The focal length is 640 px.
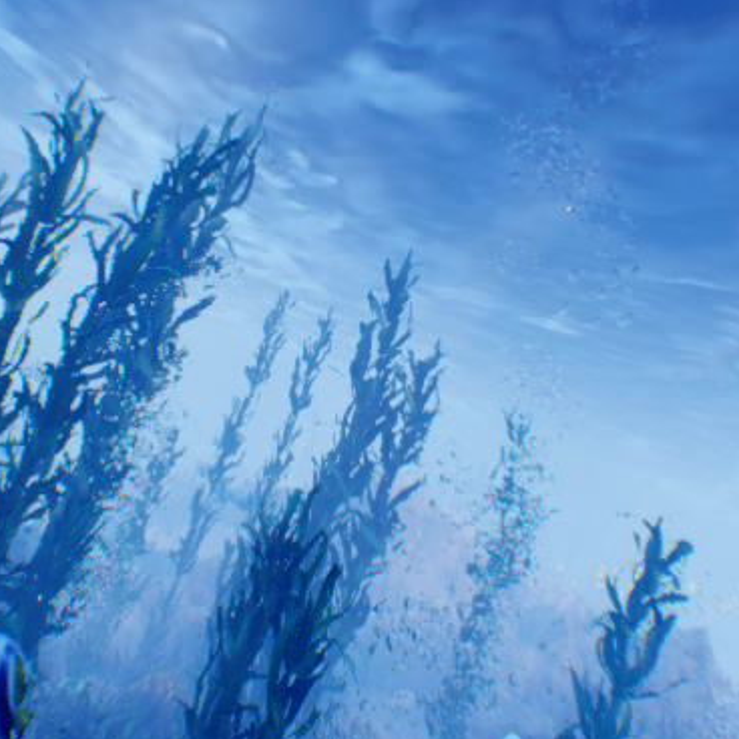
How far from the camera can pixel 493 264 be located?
66.9ft

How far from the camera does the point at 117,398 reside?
8180 mm

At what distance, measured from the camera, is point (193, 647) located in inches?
621

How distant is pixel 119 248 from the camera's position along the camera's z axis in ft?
20.8

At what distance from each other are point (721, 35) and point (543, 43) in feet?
8.11

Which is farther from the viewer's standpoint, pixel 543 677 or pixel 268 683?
pixel 543 677

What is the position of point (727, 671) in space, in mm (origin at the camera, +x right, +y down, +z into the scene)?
(28916, 24106, 57627)

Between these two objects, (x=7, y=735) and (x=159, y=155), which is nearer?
(x=7, y=735)

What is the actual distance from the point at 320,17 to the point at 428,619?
1718 centimetres

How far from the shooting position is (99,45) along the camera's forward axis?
14541mm

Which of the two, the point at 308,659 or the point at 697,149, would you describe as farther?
the point at 697,149

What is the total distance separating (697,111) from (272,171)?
1198 centimetres

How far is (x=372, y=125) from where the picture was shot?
14209 mm

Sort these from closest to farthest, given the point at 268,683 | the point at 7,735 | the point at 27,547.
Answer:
the point at 7,735 → the point at 268,683 → the point at 27,547

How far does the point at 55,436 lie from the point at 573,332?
2137 cm

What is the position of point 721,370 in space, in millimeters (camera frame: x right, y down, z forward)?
(12052, -141, 23182)

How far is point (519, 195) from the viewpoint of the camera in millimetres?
15301

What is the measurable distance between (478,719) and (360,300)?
19866mm

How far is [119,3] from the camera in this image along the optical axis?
40.9ft

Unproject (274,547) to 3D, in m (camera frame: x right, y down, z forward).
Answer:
(-0.90, 1.59, 6.05)

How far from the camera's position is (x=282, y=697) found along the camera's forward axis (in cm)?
527

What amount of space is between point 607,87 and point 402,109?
4.26m

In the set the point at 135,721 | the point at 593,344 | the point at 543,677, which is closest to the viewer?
the point at 135,721
